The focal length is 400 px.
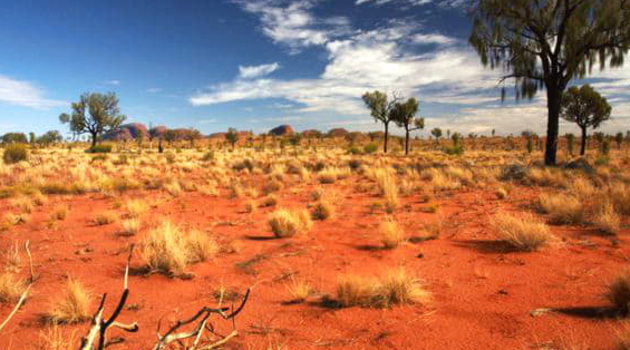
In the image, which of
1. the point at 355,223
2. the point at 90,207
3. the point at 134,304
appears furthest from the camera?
the point at 90,207

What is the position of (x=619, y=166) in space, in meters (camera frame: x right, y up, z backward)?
(16.26, 0.38, -21.09)

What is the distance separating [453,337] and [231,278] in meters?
3.46

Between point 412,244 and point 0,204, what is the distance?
13.1 m

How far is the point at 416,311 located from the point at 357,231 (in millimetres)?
4387

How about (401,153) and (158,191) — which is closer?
(158,191)

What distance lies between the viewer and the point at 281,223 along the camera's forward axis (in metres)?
8.71

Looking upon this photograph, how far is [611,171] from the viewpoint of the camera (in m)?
17.3

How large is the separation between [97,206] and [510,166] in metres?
17.0

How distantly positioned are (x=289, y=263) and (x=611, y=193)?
30.7 ft

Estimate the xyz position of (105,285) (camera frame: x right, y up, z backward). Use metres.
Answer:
(-3.10, -1.66, -5.83)

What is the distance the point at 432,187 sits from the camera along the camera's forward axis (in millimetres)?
14591

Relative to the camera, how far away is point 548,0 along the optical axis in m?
17.3

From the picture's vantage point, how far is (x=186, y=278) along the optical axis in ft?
20.2

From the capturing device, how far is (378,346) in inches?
149

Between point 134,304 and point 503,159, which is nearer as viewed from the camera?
point 134,304

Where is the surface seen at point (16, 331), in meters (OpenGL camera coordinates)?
(-3.29, -1.74, -4.31)

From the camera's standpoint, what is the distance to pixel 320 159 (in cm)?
2984

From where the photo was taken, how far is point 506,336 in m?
3.85

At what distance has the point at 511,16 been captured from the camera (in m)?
17.5

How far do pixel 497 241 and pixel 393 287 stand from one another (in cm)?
373

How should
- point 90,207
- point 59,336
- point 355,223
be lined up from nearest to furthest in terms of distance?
point 59,336, point 355,223, point 90,207

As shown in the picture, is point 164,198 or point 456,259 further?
point 164,198
